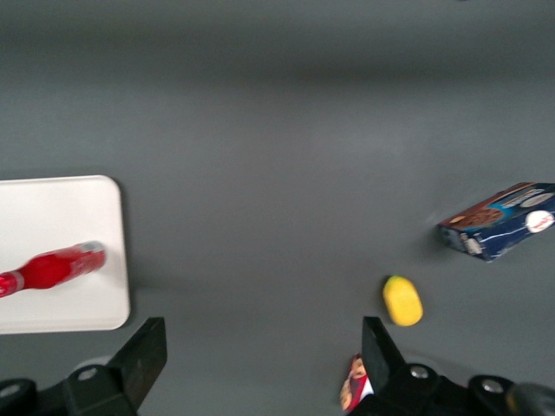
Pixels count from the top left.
From the camera's viewpoint, the closer of the surface at (454,354) and the surface at (391,374) is the surface at (391,374).
The lemon at (403,301) has a depth from the camera of 52.6 cm.
The distance from the camera to the tray at (62,217) is 57.7 cm.
Relative to the camera, the surface at (93,59) sits at a depth of 56.1 cm.
In this image, the depth of the surface at (496,22) is roughly 54.2 cm.
The actual distance between the tray at (62,217) and the lemon at (403,301) is close to 59.2 cm.
The distance from the camera to the surface at (88,292) is 58.2 cm.
